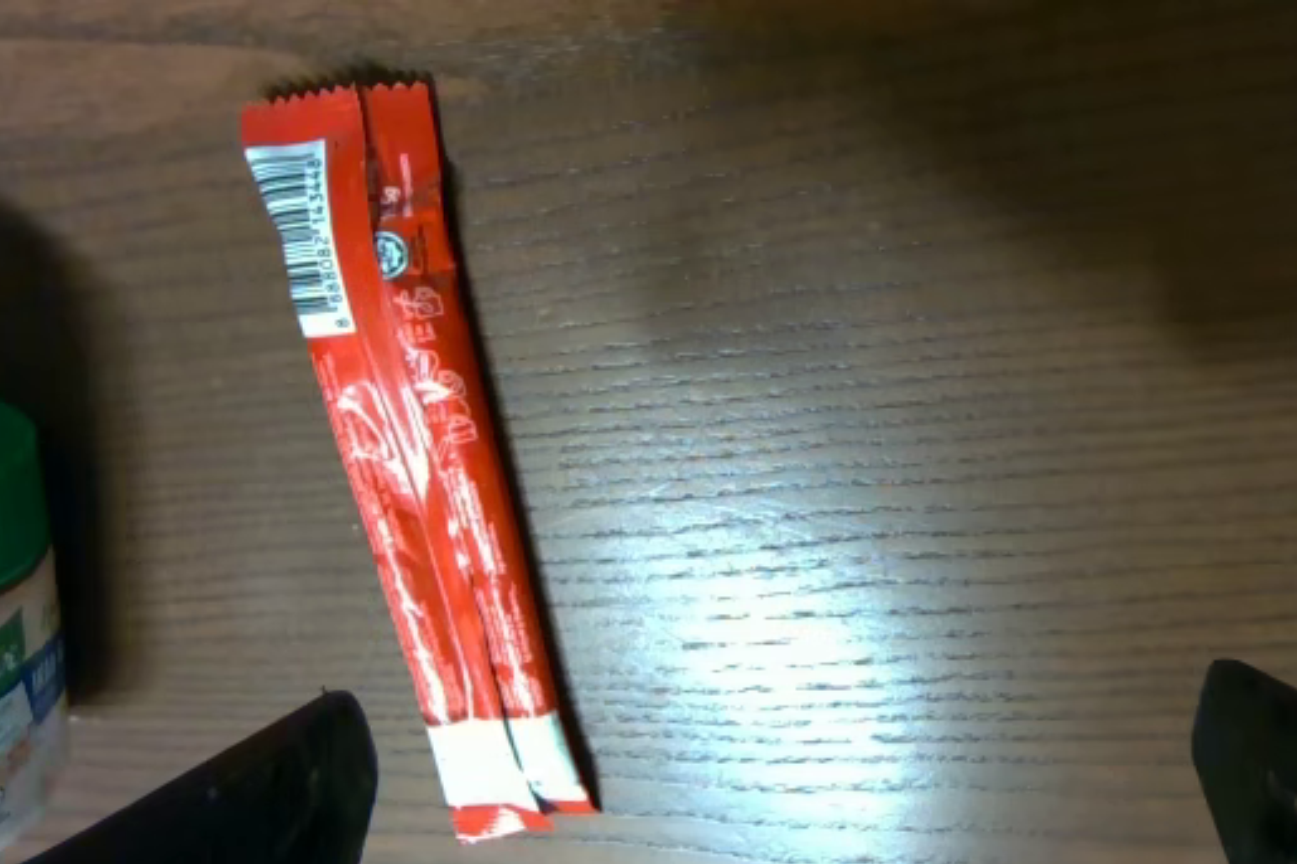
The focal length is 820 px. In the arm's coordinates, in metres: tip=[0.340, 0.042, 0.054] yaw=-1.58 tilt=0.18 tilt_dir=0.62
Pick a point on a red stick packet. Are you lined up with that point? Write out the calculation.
Red stick packet: pixel (381, 323)
Going straight down, the gripper lands at: (801, 536)
Error right in the picture ~ -0.073 m
Error up in the picture ~ 0.041 m
Picture right, in the arm's axes = (cos(yaw), sin(yaw)) = (cos(-1.58), sin(-1.58)) = (-0.009, -1.000)
Picture up, in the arm's axes = (-sin(yaw), cos(yaw)) = (1.000, -0.009)
Move = error right * picture right + error up * picture up = -0.073 * (-0.009, -1.000) + 0.041 * (1.000, -0.009) = (0.042, 0.073) m
New position = tip + move = (0.340, 0.042) + (0.042, 0.073) = (0.382, 0.115) m
Distance to move = sqrt(0.042**2 + 0.073**2) = 0.084 m
Lined up (within 0.02 m)? 0.084 >= 0.02, so no
